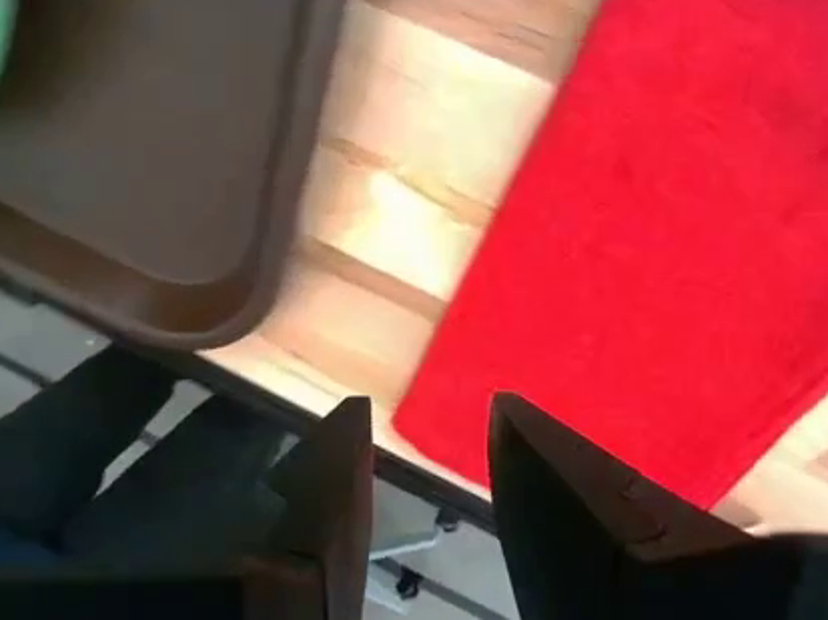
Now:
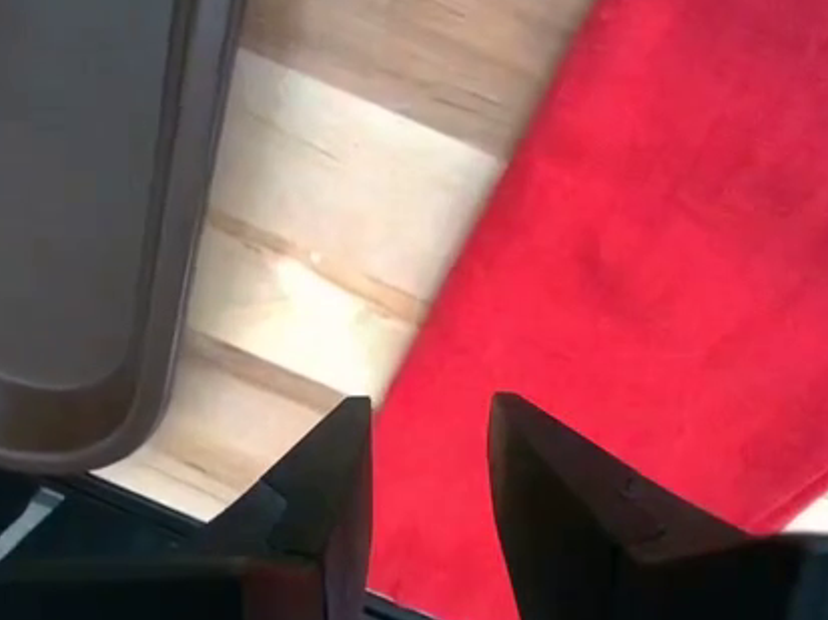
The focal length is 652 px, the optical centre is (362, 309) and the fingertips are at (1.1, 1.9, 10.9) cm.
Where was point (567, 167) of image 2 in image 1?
[606, 90]
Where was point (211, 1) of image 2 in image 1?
out of view
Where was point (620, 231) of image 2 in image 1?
[650, 147]
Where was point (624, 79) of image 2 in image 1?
[654, 13]
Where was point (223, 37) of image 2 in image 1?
out of view
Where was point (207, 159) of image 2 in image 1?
[322, 82]
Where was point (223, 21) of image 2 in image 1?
out of view
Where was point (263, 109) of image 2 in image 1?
[365, 46]
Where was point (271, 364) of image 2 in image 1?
[363, 263]
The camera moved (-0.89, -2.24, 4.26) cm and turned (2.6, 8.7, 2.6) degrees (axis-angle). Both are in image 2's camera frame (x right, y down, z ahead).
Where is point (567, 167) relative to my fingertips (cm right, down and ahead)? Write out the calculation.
Match in image 1: (606, 90)
Lens distortion: small
With the camera's turn undone = (606, 90) rotated by (-2.6, -8.7, -2.6) degrees = (487, 123)
Shift in x = 487 - 567 = -80 px
Pixels from centre = 487 - 362 = 125 px
Depth = (focal length · move right - pixels from centre · move ahead) / shift = (652 · (-0.89) - 125 · 4.26) / (-80) = (-580.28 - 532.5) / (-80) = -1112.78 / (-80) = 13.9 cm
Right of the camera = (x - centre x) · depth / focal length = (567 - 362) · 13.9 / 652 = 4.4 cm
Down from the camera = (y - centre y) · depth / focal length = (167 - 309) · 13.9 / 652 = -3.0 cm
From the fingertips = (right, down, depth) - fingertips = (4.4, -3.0, 13.9) - (1.1, 1.9, 10.9) = (3.3, -4.9, 3.0) cm
Is that point where the fingertips would close? no
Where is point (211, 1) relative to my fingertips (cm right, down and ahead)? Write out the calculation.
Match in image 1: out of view, so can't triangulate
Depth ≈ 12.4 cm
Right of the camera = (x - centre x) · depth / focal length = (211 - 362) · 12.4 / 652 = -2.9 cm
Down from the camera = (y - centre y) · depth / focal length = (1 - 309) · 12.4 / 652 = -5.9 cm
From the fingertips = (right, down, depth) - fingertips = (-2.9, -5.9, 12.4) - (1.1, 1.9, 10.9) = (-4.0, -7.8, 1.5) cm
Is that point where the fingertips would close? no
